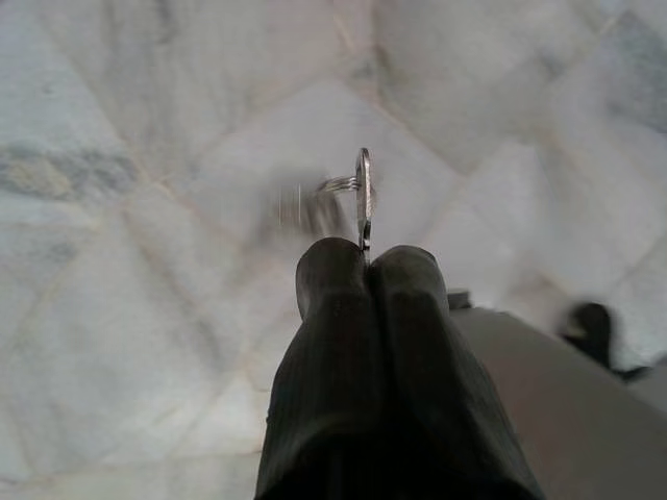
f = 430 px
**What distance separates point (473, 69) from the camera? Round it.**
63 cm.

**Does the gap between the lens and point (145, 299) exceed 28 cm? (yes/no)**
Yes.

**Tell me how far it is between point (473, 69) and point (505, 196). Round it.**
20 cm.

**Is point (611, 17) nearer than 47 cm to the camera or not? (yes/no)**
No.

**Give me the range from the camera to point (246, 241). Round it.**
61 cm.

**How far back from the lens is point (134, 151)? Round it.**
61 cm.

**please estimate depth for point (270, 204)
Round it.**
61 cm.

